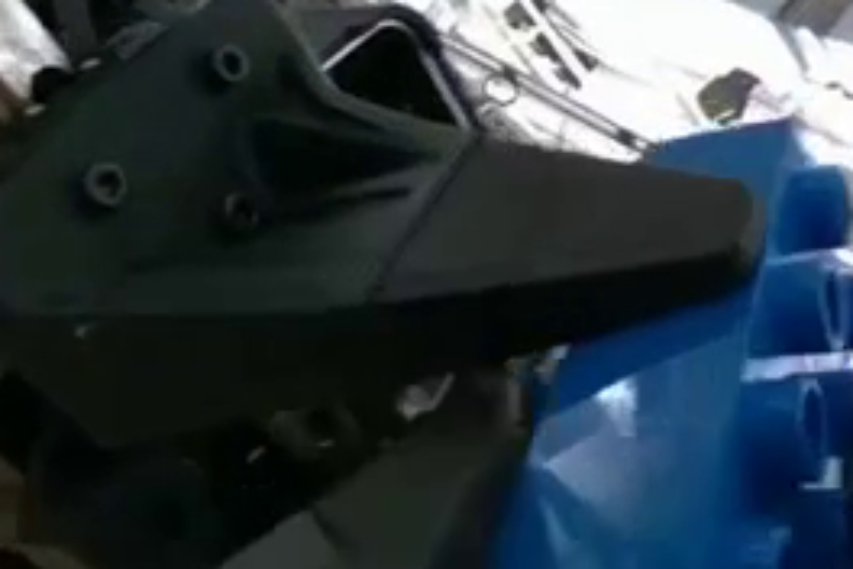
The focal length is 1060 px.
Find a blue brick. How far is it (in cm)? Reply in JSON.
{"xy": [673, 544], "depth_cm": 8.6}
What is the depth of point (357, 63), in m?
0.200
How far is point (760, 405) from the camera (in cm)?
9.2
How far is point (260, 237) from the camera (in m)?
0.116
